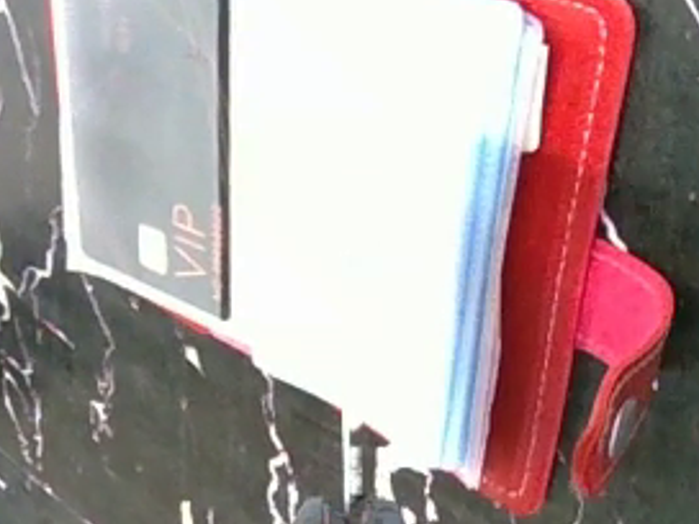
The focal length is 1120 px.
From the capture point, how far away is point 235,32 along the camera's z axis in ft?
0.775

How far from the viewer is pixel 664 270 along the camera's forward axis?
7.45 inches

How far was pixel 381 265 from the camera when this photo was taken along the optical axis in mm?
223

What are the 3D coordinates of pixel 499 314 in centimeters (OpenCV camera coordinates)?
(2.9, 1.0, 21.0)

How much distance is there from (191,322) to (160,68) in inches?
2.63

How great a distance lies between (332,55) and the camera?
21.6 centimetres

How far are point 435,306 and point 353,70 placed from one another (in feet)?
0.154

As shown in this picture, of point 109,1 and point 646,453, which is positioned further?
point 109,1

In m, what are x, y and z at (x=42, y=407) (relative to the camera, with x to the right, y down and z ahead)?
(-0.102, 0.049, 0.372)

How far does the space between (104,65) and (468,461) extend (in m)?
0.125

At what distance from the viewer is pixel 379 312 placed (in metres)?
0.227

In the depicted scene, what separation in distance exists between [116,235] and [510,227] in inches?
4.67

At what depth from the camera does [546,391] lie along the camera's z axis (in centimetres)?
21.1

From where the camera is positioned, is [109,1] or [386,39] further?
[109,1]

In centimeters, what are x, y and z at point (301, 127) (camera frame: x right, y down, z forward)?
(-0.9, -2.6, 22.8)

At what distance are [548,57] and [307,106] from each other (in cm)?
5.4

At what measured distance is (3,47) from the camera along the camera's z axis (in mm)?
318

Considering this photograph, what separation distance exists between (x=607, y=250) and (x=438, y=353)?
41 millimetres

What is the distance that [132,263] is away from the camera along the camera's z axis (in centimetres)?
28.5

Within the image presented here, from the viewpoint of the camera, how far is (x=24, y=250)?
0.346 meters
